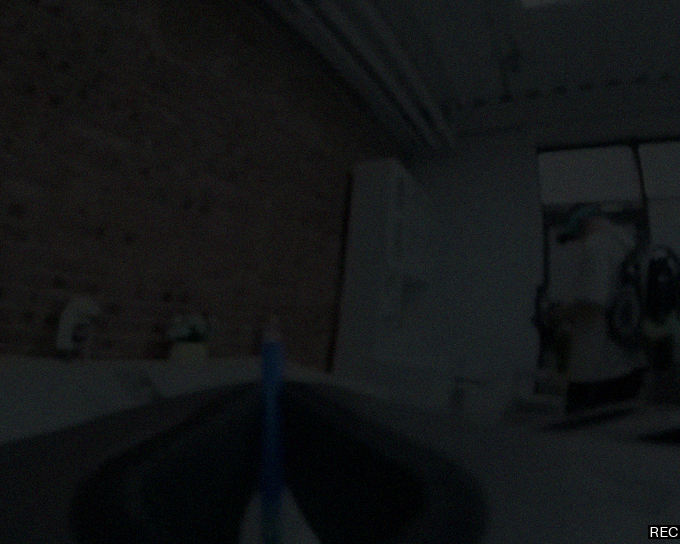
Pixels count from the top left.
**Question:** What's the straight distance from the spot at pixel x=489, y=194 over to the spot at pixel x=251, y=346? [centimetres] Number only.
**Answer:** 236

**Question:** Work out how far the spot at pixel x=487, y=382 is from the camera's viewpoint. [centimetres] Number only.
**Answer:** 191

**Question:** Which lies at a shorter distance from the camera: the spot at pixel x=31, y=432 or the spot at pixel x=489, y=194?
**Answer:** spot at pixel x=31, y=432

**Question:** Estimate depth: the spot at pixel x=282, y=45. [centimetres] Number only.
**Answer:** 148

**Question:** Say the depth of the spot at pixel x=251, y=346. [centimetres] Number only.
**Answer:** 144

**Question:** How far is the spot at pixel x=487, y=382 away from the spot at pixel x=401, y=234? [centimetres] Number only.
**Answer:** 99

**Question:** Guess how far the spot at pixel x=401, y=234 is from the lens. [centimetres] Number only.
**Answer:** 206

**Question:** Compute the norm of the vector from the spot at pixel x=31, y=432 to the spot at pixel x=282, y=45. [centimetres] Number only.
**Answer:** 185

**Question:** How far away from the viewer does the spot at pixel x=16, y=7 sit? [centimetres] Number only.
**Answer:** 47

